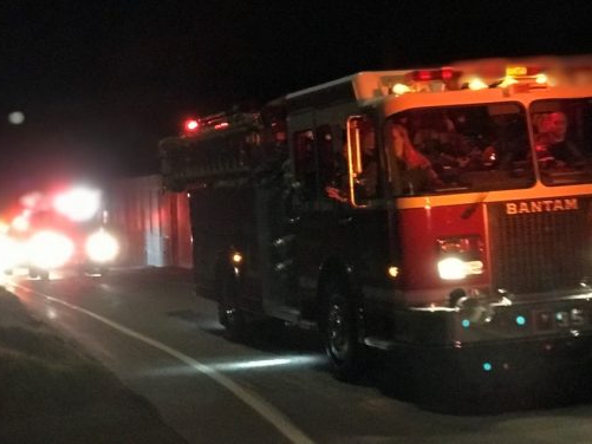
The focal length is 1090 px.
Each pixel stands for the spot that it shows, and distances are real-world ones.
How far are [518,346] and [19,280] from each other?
22.1 meters

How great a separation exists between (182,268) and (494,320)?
23581mm

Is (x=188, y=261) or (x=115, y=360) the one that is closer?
(x=115, y=360)

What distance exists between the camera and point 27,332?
14.1 metres

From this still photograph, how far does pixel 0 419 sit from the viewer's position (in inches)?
362

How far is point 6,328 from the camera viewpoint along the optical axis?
14458 mm

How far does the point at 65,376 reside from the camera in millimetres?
10954

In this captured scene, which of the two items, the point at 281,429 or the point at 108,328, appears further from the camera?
the point at 108,328

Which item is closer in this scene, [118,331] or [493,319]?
[493,319]

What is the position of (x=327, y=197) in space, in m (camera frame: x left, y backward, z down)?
(-0.33, -11.40, -0.25)

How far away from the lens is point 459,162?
9.91 m

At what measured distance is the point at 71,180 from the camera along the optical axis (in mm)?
47923

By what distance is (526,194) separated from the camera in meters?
9.79

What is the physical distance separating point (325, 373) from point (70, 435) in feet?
12.7

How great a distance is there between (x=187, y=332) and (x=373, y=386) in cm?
572

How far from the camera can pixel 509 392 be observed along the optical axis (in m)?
10.2

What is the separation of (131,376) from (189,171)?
5.55 metres

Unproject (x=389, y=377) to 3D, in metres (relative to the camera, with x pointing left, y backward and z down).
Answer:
(-0.99, -11.53, 1.64)

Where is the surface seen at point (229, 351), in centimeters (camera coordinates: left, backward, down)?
(85, -1402, 166)

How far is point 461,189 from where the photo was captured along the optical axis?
31.8 ft

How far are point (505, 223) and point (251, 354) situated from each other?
4910 millimetres

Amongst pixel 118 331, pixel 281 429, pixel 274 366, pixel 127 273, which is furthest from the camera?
pixel 127 273

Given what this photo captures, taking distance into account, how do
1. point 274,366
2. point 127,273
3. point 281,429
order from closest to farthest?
1. point 281,429
2. point 274,366
3. point 127,273
